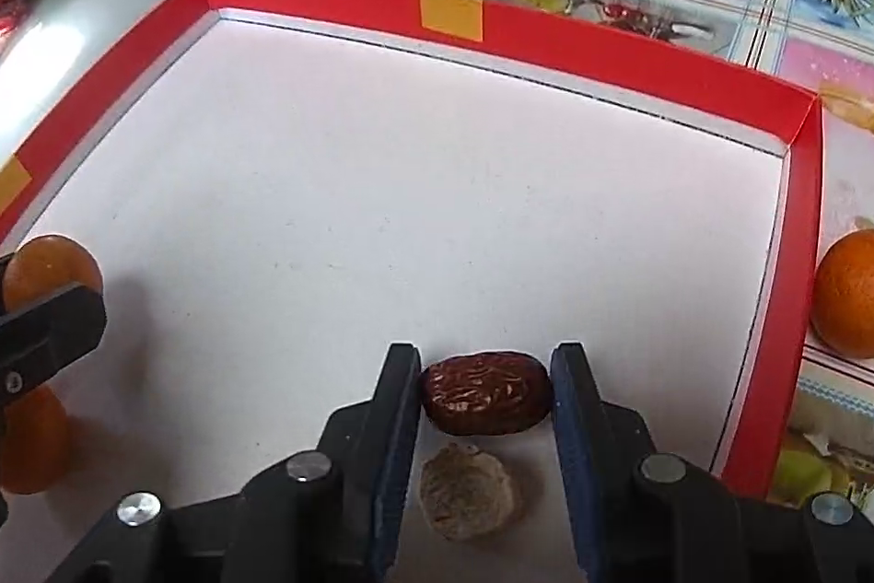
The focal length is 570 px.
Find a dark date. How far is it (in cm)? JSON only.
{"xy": [485, 391], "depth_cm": 11.2}
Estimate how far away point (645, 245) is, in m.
0.149
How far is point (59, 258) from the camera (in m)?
0.121
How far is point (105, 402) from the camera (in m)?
0.132
